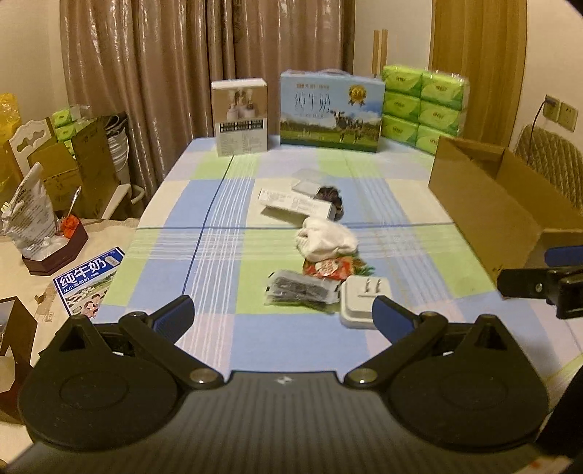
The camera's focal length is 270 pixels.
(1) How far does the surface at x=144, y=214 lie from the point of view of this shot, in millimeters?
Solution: 467
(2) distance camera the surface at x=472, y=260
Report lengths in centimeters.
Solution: 37.5
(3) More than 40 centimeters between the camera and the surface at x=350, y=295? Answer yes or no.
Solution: No.
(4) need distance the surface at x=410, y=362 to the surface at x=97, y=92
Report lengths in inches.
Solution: 76.6
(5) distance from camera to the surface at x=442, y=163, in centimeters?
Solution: 48.2
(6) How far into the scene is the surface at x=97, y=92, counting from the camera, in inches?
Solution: 49.5
